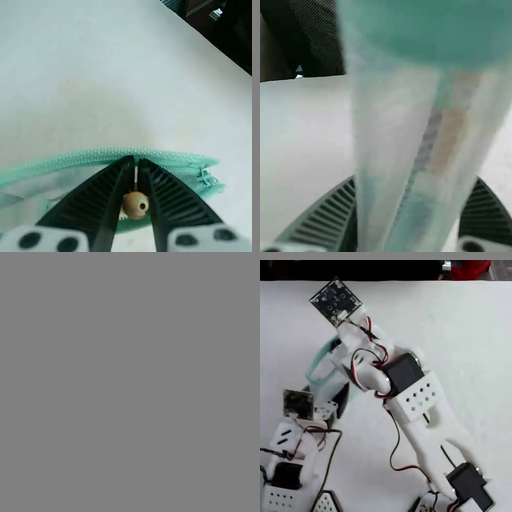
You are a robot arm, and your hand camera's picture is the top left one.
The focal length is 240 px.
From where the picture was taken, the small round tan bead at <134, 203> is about 116 mm away.
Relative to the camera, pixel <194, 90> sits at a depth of 374 mm.
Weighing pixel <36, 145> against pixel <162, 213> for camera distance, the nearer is pixel <162, 213>.
